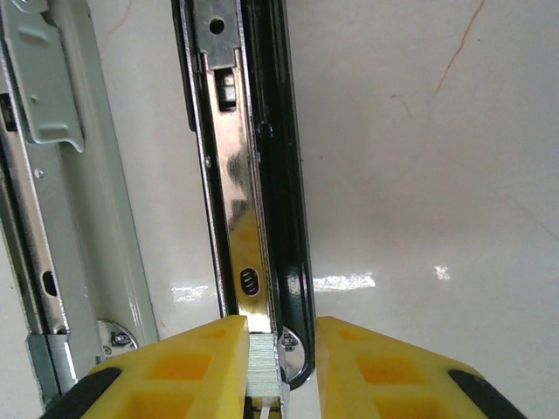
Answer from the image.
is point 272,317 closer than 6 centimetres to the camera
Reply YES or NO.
NO
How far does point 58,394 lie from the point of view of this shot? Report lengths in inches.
4.8 inches
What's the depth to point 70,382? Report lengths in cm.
11.9 centimetres
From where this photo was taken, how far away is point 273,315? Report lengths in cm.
9.9 centimetres
